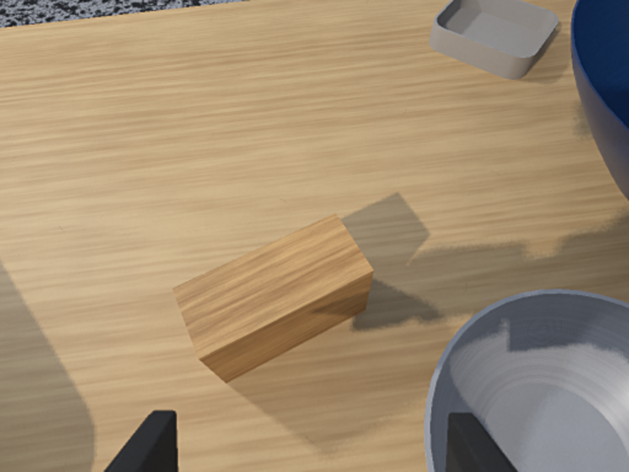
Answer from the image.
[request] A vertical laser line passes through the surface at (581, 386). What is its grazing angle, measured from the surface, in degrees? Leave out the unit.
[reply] 55
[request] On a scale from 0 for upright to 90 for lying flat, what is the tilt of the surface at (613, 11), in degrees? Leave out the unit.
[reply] 34
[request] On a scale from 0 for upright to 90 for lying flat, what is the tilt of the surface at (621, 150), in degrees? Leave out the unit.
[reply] 33
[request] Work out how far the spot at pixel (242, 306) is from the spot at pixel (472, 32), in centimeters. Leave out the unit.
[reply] 33
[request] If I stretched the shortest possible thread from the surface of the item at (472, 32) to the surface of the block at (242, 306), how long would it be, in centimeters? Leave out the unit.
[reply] 22
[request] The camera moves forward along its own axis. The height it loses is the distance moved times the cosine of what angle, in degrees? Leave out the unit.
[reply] 30
